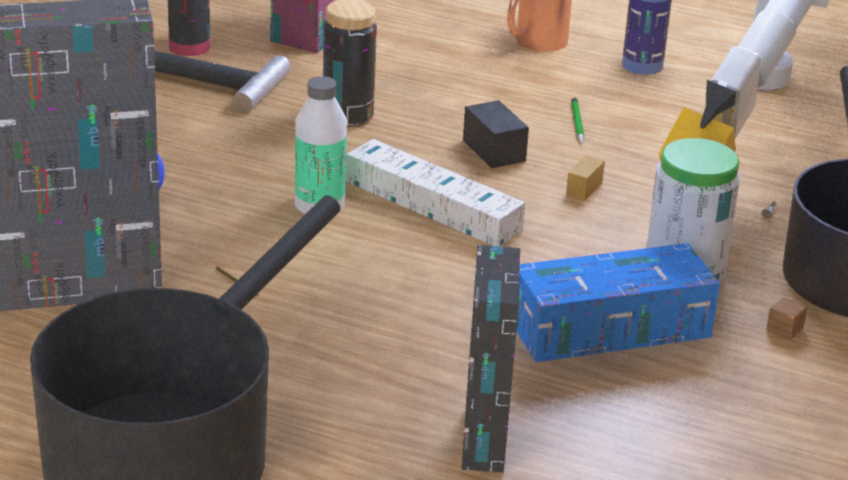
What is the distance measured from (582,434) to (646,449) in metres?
0.060

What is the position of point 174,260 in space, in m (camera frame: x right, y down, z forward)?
(-0.256, 0.021, 1.893)

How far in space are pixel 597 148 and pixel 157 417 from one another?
2.309ft

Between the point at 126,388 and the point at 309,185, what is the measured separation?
1.223 ft

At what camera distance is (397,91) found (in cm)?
224.0

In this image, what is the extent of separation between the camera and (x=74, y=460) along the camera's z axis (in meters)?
1.511

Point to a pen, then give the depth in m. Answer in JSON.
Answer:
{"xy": [577, 119], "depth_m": 2.181}

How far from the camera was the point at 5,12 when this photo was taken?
5.501 ft

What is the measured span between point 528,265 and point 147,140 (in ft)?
1.265

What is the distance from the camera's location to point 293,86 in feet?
7.343

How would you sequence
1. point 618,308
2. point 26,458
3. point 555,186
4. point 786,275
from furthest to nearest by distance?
1. point 555,186
2. point 786,275
3. point 618,308
4. point 26,458

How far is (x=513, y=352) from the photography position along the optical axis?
1.554m

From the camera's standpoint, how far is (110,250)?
1792mm

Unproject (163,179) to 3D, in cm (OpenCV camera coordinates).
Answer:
(-27.9, -6.5, 197.4)

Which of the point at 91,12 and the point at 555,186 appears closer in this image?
the point at 91,12

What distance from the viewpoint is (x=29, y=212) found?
1.750 metres

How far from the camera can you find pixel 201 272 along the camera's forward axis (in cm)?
187.6

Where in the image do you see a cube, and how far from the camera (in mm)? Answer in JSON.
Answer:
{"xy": [786, 318], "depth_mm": 1811}

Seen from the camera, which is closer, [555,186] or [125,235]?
[125,235]
